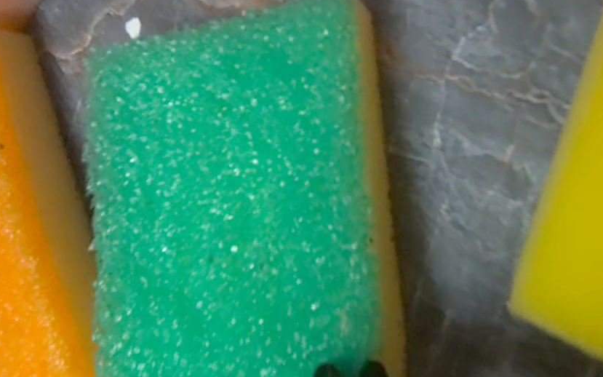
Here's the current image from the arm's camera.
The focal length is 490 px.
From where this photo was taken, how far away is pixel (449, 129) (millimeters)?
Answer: Roughly 106 mm.
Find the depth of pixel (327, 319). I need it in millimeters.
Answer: Close to 99 mm.
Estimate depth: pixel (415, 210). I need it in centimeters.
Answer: About 11 cm from the camera.
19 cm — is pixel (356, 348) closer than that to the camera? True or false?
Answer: true
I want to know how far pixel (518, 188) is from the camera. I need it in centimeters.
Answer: Roughly 10 cm from the viewpoint.
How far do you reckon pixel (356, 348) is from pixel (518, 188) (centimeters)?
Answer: About 4 cm, straight-line.
